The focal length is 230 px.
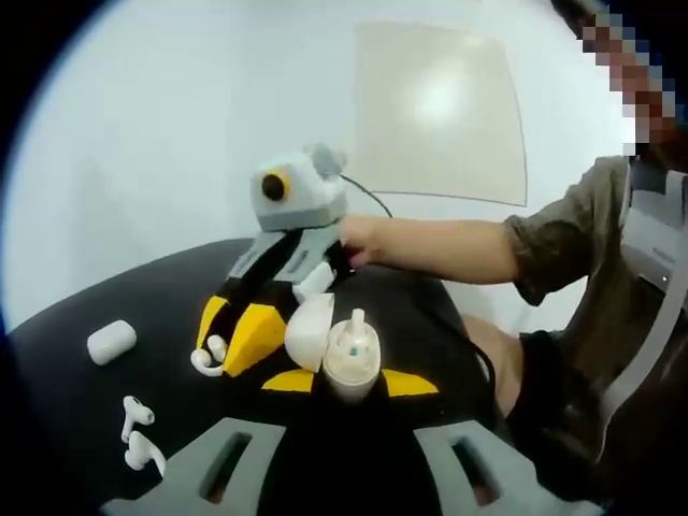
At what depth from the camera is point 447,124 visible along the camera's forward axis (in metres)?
0.58

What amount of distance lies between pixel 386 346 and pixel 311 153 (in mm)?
163

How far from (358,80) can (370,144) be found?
25.9 cm

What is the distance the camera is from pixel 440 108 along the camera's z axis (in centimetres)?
57.2

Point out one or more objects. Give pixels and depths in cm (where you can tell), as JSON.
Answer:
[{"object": "black table", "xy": [128, 296]}, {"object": "closed white case", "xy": [112, 342]}, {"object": "open white case", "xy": [332, 347], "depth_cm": 10.4}]

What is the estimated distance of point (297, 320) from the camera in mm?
106

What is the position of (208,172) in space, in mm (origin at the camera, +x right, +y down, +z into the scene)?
(-525, -330, 648)

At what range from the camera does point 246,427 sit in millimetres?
52

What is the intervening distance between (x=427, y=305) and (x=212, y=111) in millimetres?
920

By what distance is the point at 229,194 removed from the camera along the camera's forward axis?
0.77 metres

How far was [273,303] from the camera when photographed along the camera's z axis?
0.425 feet

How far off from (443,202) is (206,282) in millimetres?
662

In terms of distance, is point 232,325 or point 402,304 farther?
point 402,304

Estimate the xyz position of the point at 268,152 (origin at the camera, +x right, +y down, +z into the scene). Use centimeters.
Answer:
(-30.7, -40.2, 70.4)

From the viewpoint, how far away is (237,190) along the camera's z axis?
760 mm

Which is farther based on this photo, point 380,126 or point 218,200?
point 218,200

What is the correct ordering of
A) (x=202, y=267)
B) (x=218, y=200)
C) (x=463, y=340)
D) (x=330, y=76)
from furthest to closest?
(x=218, y=200) > (x=330, y=76) > (x=202, y=267) > (x=463, y=340)

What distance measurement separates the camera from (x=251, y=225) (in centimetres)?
78.8
